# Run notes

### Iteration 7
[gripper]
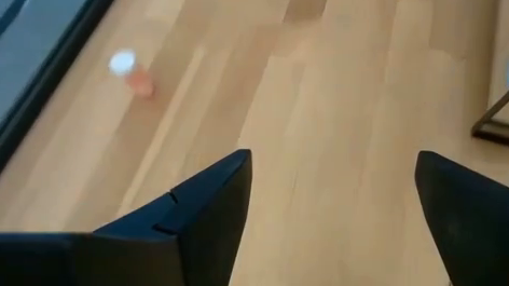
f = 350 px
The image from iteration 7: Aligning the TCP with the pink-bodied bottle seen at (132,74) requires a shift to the left.

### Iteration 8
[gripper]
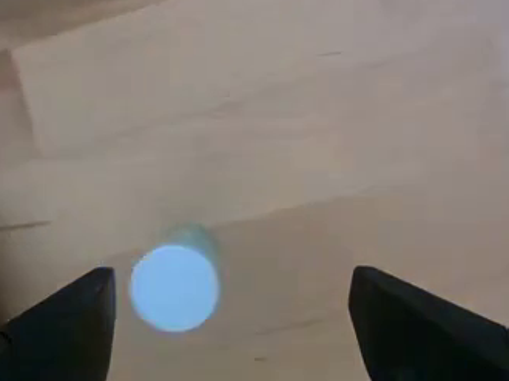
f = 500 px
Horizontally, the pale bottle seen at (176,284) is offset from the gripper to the left.
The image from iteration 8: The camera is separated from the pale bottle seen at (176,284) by 14.9 centimetres.
